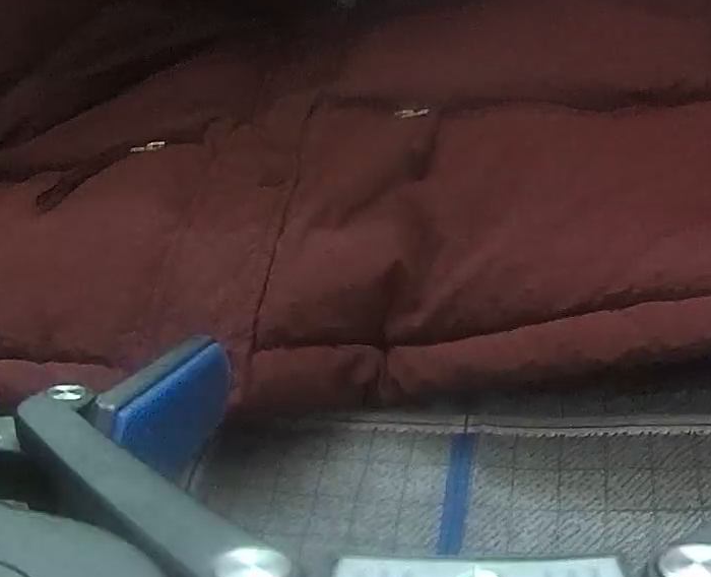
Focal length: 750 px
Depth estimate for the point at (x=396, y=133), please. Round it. 15in.
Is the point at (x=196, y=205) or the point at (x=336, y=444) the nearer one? The point at (x=336, y=444).
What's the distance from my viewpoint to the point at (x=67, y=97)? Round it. 19in.
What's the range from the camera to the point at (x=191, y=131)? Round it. 17in.
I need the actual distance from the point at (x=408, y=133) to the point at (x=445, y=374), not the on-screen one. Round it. 6in.
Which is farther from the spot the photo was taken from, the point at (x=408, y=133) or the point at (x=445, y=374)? The point at (x=408, y=133).
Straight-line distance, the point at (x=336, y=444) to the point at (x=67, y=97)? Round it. 13in.
